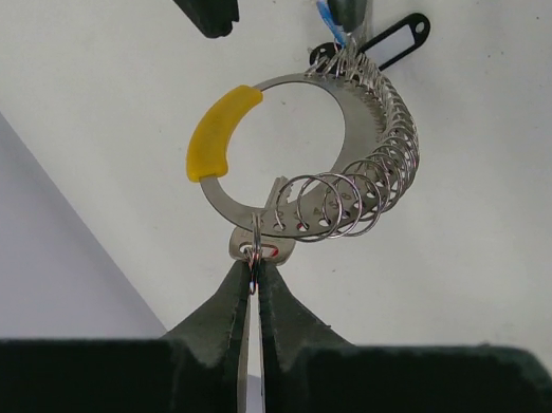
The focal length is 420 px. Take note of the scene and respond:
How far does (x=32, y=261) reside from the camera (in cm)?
61.3

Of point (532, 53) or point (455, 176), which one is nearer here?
point (532, 53)

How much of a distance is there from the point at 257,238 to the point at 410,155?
0.081 meters

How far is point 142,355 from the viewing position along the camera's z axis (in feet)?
0.107

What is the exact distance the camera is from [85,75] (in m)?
0.429

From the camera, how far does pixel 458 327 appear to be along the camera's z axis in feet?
1.372

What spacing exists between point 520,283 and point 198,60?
32.9cm

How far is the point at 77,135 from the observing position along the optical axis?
0.507 m

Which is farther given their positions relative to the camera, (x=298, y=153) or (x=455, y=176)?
(x=298, y=153)

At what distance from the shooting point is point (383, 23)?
0.882 ft

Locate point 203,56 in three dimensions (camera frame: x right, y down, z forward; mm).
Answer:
(-61, -126, 347)

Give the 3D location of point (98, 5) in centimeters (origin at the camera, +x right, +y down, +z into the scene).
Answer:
(-15.7, -17.8, 36.1)

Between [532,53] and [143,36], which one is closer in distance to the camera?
[532,53]

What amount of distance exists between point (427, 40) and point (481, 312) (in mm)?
258

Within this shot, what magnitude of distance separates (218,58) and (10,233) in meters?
0.452

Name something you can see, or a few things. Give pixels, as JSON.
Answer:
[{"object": "keyring", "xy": [381, 164]}, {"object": "blue tag", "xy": [327, 16]}]

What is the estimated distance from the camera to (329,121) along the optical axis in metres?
0.334

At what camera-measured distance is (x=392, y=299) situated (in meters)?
0.435
